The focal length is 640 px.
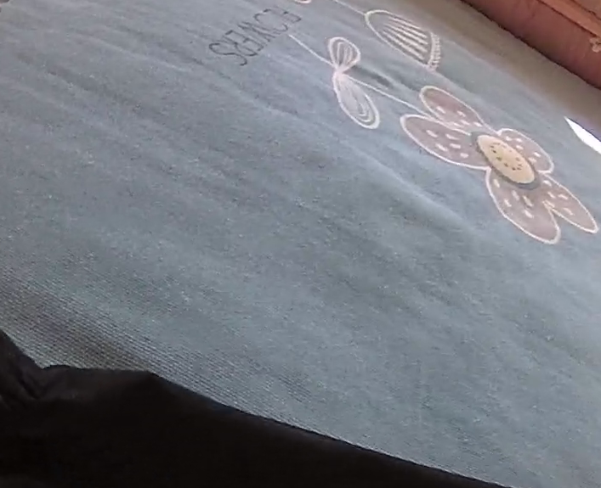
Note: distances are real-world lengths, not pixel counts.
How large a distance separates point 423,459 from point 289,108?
237 mm

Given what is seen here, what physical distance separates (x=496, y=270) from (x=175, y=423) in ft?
0.77

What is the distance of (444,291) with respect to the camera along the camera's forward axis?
1.037ft

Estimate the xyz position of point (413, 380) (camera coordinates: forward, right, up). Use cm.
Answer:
(26.2, 4.8, -5.7)

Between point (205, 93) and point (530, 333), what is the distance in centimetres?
22.7

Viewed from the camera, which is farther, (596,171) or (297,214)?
(596,171)

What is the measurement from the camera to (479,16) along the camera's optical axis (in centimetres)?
83.7

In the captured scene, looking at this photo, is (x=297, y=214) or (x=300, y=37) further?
(x=300, y=37)

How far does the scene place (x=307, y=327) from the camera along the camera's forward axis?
0.26 metres

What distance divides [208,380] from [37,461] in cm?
8.6

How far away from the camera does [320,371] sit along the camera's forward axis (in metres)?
0.24

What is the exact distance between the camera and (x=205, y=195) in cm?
29.6

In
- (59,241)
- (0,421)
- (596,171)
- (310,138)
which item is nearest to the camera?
(0,421)

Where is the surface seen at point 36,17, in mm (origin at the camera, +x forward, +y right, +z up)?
(369, -169, 152)

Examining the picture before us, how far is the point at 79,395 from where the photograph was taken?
0.15 m

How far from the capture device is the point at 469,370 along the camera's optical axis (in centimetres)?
28.1

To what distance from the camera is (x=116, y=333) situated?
0.22m

